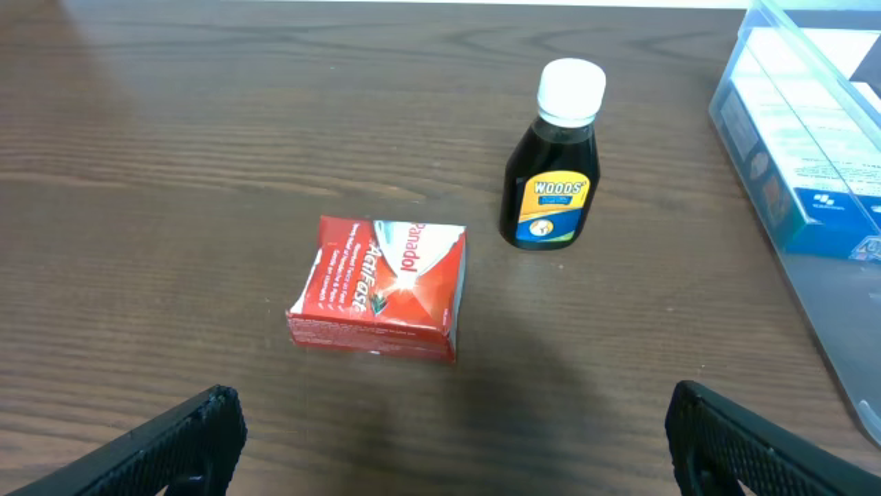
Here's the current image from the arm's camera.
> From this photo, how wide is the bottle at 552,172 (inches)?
Something like 1.8 inches.
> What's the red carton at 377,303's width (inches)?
It measures about 3.0 inches.
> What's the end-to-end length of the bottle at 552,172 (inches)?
Looks like 4.4 inches.
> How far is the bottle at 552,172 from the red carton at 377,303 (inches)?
Just about 4.4 inches.
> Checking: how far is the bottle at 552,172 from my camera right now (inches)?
About 9.3 inches.
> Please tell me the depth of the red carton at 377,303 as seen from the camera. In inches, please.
That's 8.6 inches.
